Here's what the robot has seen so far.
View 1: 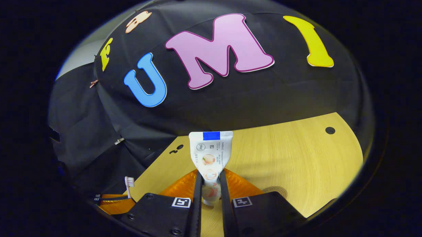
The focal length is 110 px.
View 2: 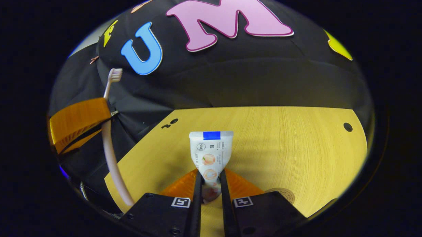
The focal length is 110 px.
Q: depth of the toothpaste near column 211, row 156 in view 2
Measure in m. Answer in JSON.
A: {"answer_m": 0.120}
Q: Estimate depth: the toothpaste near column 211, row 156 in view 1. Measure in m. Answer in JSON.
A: {"answer_m": 0.120}
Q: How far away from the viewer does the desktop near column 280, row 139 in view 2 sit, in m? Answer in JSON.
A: {"answer_m": 0.256}
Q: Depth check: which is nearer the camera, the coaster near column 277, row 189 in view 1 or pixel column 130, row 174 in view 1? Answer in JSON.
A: {"answer": "coaster near column 277, row 189 in view 1"}
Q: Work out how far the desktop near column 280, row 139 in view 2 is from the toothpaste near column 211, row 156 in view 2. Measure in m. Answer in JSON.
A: {"answer_m": 0.238}
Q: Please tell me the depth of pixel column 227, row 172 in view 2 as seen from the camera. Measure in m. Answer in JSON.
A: {"answer_m": 0.125}
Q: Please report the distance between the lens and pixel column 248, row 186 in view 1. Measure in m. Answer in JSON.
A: {"answer_m": 0.087}
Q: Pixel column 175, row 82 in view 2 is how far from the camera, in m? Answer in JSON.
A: {"answer_m": 0.485}
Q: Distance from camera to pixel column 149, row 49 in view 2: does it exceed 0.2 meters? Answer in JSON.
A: {"answer": true}
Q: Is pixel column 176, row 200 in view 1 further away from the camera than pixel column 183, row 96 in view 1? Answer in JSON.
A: {"answer": false}
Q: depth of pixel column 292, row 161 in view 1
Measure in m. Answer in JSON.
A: {"answer_m": 0.252}
